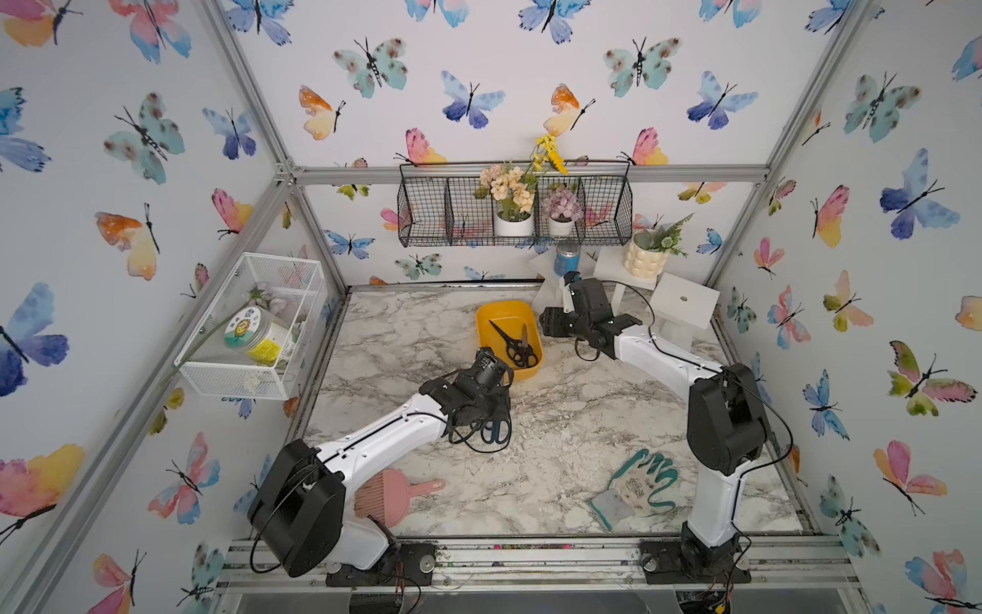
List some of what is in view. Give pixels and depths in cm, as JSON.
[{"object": "purple flowers in white pot", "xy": [561, 207], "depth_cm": 90.0}, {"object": "succulent in cream bubble pot", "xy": [648, 251], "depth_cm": 87.8}, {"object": "round green labelled tin", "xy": [252, 330], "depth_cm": 64.5}, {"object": "green white work glove", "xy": [630, 491], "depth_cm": 82.8}, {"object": "cream flowers in white pot", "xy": [512, 192], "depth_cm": 82.3}, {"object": "yellow artificial flower stem", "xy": [547, 151], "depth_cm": 83.3}]
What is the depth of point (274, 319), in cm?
67.4
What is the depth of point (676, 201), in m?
1.051
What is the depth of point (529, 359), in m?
1.047
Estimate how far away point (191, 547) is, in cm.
69.4
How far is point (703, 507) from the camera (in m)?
0.619
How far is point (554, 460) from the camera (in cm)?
89.2
